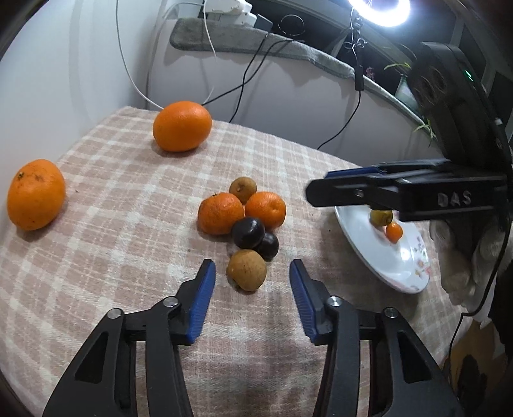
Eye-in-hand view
At the same range, which of the large orange at <180, 128> or the small tan round fruit at <246, 268> would return more points to a depth camera?
1) the small tan round fruit
2) the large orange
Answer: 2)
Would the claim that the small tan round fruit at <246, 268> is larger than the large orange at <180, 128> be incorrect for the real objects?
1) no
2) yes
Answer: 2)
